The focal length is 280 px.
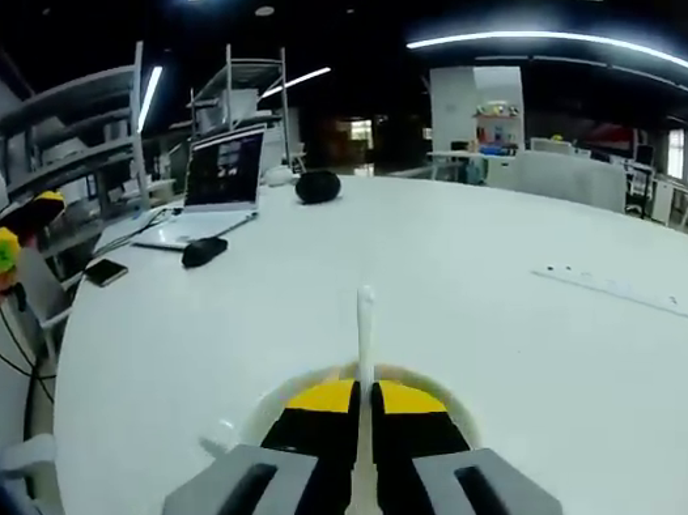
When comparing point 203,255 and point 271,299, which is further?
point 203,255

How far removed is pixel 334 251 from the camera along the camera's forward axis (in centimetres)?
44.5

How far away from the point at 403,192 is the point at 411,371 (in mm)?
706

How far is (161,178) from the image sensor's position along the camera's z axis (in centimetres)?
490.0

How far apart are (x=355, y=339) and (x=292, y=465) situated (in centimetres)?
20.2

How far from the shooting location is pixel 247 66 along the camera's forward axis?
1.99 m

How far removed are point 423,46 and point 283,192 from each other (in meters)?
4.13

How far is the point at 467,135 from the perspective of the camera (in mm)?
4422

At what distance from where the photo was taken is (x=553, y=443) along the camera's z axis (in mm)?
110

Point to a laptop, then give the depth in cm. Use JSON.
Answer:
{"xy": [216, 186], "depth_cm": 74.5}

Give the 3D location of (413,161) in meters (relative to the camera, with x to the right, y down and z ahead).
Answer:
(1.381, -1.926, 5.169)

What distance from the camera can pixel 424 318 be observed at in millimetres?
266

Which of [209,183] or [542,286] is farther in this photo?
[209,183]

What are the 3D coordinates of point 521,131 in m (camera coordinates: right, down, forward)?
(2.325, -1.682, 2.835)

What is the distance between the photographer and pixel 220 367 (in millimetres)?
222

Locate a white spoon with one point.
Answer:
[365, 323]

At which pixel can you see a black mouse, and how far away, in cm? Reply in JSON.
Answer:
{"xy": [203, 252], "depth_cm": 44.8}

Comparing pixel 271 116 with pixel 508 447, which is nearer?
pixel 508 447

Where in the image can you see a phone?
(105, 273)

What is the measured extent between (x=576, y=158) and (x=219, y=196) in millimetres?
1184

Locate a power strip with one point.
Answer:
(611, 289)

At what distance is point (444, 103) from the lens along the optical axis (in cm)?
455.3
